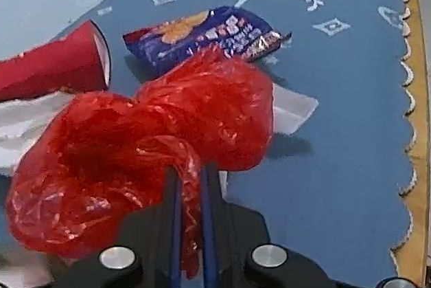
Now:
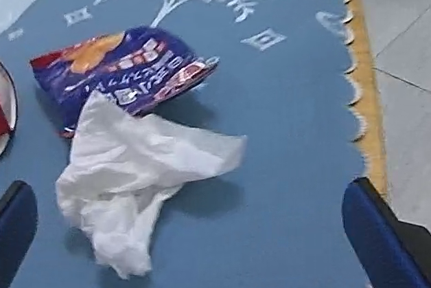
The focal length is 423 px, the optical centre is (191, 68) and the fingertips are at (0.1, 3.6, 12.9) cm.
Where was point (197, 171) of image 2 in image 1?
[272, 124]
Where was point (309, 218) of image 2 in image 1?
[364, 169]
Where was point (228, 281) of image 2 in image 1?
[295, 213]
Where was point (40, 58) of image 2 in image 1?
[132, 33]
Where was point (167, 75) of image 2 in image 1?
[248, 43]
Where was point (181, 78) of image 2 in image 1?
[260, 45]
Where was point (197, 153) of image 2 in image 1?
[274, 109]
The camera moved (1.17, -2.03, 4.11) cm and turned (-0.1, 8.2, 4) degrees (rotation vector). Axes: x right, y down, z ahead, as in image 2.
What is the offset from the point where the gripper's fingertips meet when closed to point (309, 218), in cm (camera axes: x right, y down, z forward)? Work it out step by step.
Match in image 1: (364, 169)
Lens distortion: noticeable, but triangulation still works here
Corrected for the turn = (364, 169) rotated by (0.1, -8.2, -4) degrees = (303, 154)
Disparity in y = 154 - 218 = -64 px
Pixels from centre = 154 - 68 = 86 px
Depth = (focal length · move down - pixels from centre · move ahead) / disparity = (423 · (-2.03) - 86 · 4.11) / (-64) = (-858.69 - 353.46) / (-64) = -1212.15 / (-64) = 18.9 cm
Right of the camera ≈ 5.7 cm
Down from the camera ≈ 7.2 cm
Offset = (right, down, depth) - fingertips = (5.7, 7.2, 18.9) - (0.1, 3.6, 12.9) = (5.6, 3.6, 6.0) cm
Is that point where the fingertips would close? no
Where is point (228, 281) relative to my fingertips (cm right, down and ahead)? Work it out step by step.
Match in image 1: (295, 213)
Lens distortion: too large to triangulate
Depth by eye ≈ 15.7 cm
Right of the camera ≈ 1.5 cm
Down from the camera ≈ 8.7 cm
Offset = (right, down, depth) - fingertips = (1.5, 8.7, 15.7) - (0.1, 3.6, 12.9) = (1.4, 5.1, 2.8) cm
Is that point where the fingertips would close? no
